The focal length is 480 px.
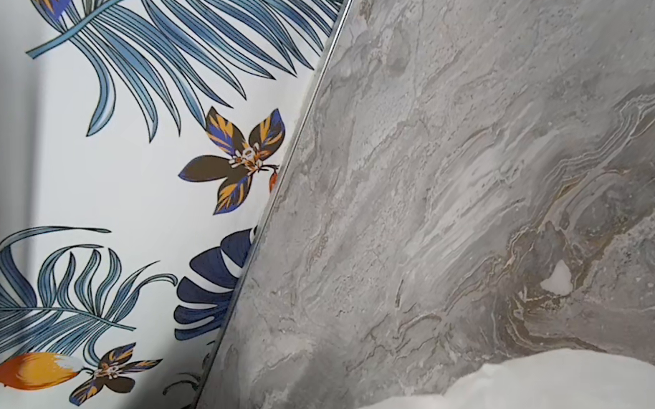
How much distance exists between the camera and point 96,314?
632 millimetres

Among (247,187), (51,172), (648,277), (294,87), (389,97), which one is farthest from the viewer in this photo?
(247,187)

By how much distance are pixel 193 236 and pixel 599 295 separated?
485 mm

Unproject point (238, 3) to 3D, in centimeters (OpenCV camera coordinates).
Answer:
(-7.1, -16.0, 47.5)

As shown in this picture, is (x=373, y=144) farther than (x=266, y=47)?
No

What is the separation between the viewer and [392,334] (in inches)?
15.56

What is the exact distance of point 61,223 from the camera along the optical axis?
53.9 centimetres

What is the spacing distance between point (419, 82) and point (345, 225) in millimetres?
141

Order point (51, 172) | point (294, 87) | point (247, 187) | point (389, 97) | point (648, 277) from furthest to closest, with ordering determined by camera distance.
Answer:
point (247, 187)
point (294, 87)
point (51, 172)
point (389, 97)
point (648, 277)

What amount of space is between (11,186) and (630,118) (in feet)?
1.66

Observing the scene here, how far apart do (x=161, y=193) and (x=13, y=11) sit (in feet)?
0.63

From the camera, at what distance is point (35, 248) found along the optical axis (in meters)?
0.54

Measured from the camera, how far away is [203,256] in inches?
25.46

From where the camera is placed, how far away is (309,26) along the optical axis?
0.52 metres

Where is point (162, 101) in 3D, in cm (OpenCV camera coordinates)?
(-14.5, -8.4, 50.3)

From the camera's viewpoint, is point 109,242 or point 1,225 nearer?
point 1,225

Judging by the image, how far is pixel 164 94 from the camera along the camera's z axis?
0.50 m

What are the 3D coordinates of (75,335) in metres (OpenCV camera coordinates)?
(-0.299, 0.155, 0.641)

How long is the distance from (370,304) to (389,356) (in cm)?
4.8

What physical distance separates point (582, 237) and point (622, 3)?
11.9 cm

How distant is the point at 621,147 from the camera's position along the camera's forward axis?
0.798ft

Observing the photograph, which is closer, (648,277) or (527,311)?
(648,277)

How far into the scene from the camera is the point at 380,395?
0.40m
